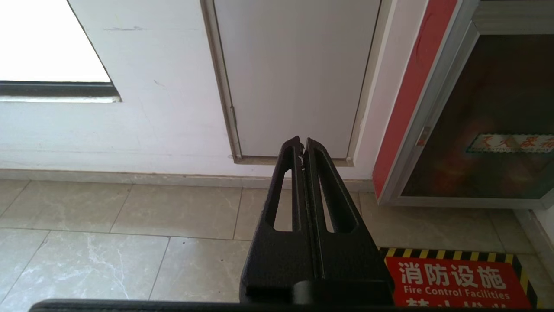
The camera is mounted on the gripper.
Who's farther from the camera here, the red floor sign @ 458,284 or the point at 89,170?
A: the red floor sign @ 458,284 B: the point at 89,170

B: the point at 89,170

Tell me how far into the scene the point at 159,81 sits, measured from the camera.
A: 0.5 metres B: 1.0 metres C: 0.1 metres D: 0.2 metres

B: 1.0 metres

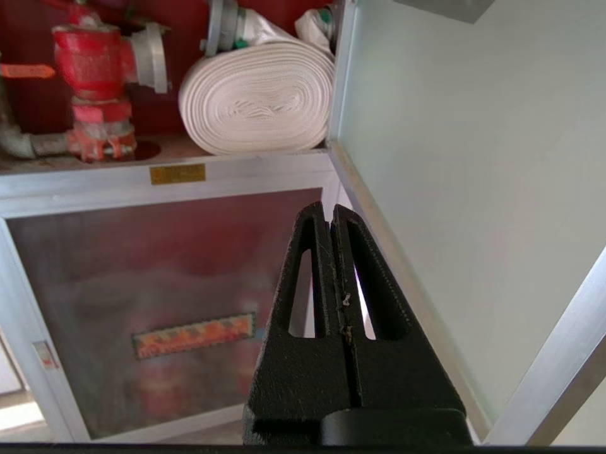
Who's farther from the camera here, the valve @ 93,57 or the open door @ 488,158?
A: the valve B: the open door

A: the valve

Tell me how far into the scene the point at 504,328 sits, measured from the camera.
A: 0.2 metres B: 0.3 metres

B: 0.3 metres

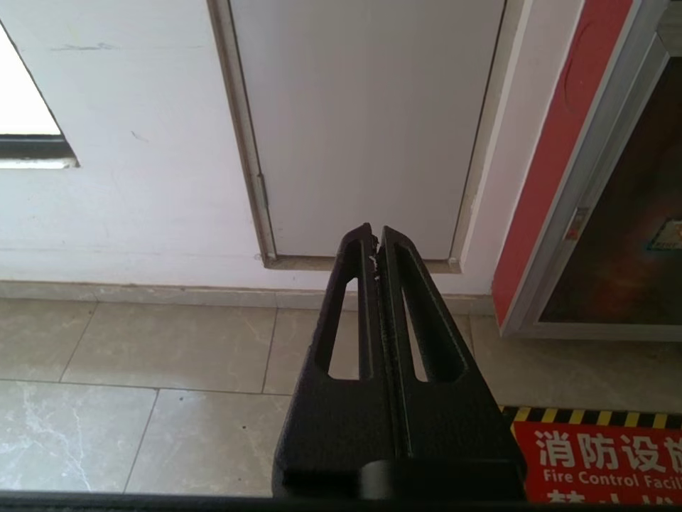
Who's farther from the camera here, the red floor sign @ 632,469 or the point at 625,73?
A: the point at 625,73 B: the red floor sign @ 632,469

B: the red floor sign @ 632,469

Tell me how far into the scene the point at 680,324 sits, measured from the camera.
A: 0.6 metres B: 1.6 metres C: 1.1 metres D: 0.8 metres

C: 1.1 metres

